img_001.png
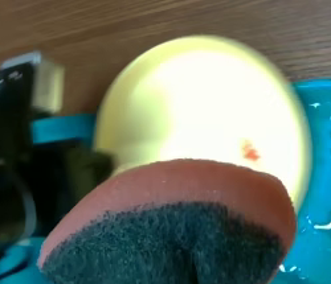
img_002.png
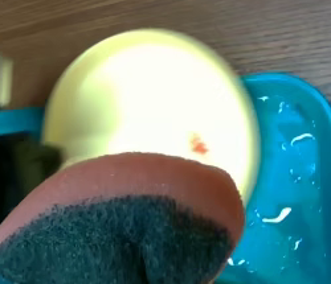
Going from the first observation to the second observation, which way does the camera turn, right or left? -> Right.
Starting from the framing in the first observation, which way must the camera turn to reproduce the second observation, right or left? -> Right.
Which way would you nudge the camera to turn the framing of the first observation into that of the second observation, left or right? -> Right.
